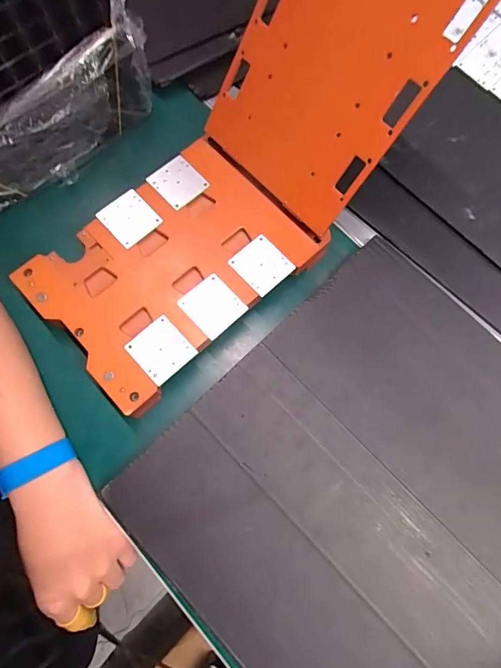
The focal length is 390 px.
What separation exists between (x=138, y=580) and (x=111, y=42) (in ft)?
1.818

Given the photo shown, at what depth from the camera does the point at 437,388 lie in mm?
362

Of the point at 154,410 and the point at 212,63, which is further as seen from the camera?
the point at 212,63

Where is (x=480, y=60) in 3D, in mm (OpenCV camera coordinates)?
(265, -315, 451)

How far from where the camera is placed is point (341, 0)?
28.7 centimetres

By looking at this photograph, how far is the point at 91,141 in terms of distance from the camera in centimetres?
38.5

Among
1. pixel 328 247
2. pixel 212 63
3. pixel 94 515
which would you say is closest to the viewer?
pixel 94 515

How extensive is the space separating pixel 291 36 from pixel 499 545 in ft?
1.498

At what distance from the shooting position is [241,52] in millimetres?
332

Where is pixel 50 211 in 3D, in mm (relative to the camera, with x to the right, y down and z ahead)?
(-209, -128, 410)

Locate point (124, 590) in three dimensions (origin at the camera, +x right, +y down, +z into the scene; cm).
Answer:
(-14.8, 30.3, 45.3)

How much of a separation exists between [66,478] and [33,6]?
0.368 meters

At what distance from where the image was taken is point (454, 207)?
41.2 cm

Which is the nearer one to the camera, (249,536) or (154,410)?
(249,536)

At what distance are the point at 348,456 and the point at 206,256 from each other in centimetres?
22.4

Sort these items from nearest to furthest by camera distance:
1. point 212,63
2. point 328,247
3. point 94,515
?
1. point 94,515
2. point 328,247
3. point 212,63

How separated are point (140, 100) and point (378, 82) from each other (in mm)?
257

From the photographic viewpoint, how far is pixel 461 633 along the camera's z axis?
1.010ft

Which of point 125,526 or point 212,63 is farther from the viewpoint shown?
point 212,63

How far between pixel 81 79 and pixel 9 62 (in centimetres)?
5.3

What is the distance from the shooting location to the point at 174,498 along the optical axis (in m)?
0.331

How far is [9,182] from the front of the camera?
1.228ft

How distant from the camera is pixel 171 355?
1.096 feet
